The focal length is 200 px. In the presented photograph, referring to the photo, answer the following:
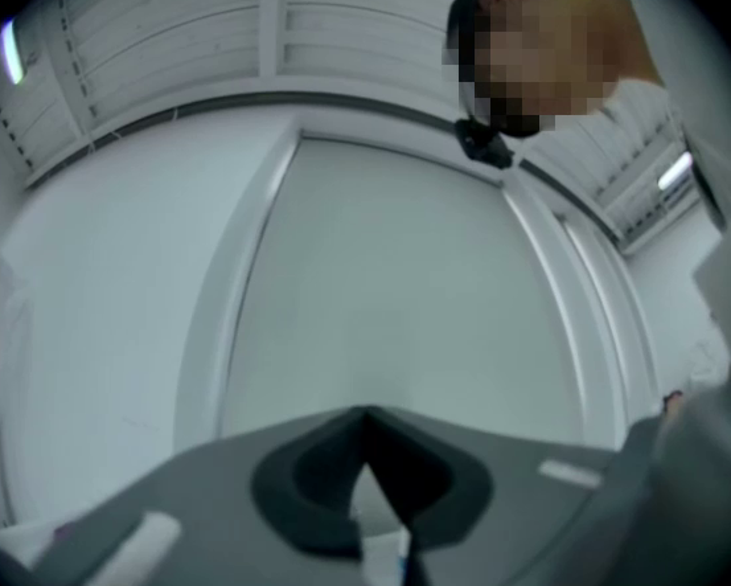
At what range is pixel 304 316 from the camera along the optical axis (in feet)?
1.753

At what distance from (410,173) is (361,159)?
0.289 meters

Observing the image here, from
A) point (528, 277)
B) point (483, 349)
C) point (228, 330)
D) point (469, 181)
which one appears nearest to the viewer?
point (228, 330)

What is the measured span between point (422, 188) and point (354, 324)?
0.869 meters

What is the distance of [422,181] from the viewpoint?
1.045 meters

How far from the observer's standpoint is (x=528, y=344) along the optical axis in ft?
2.210

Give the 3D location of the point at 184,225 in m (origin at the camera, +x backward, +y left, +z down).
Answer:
(-0.420, 0.489, -0.193)

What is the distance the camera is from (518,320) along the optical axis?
0.720 meters

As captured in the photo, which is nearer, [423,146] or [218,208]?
[218,208]

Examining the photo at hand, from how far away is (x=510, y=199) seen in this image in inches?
50.02

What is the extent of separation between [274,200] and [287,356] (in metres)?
0.622

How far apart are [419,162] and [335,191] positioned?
73.5 cm

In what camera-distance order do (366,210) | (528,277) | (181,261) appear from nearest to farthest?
(181,261), (366,210), (528,277)

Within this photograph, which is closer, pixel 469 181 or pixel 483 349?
pixel 483 349

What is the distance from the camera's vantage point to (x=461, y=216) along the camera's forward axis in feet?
3.181

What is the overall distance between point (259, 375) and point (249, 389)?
4.5 centimetres

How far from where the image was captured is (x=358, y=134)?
3.620 feet

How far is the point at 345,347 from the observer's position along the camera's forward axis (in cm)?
51.8

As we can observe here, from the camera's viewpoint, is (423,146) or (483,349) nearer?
(483,349)

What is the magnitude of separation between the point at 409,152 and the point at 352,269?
3.487 feet

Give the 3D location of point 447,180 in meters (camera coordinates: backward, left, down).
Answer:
(-1.144, -0.519, -0.723)

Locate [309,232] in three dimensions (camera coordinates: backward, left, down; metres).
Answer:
(-0.684, 0.196, -0.218)

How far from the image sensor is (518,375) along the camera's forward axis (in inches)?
23.49
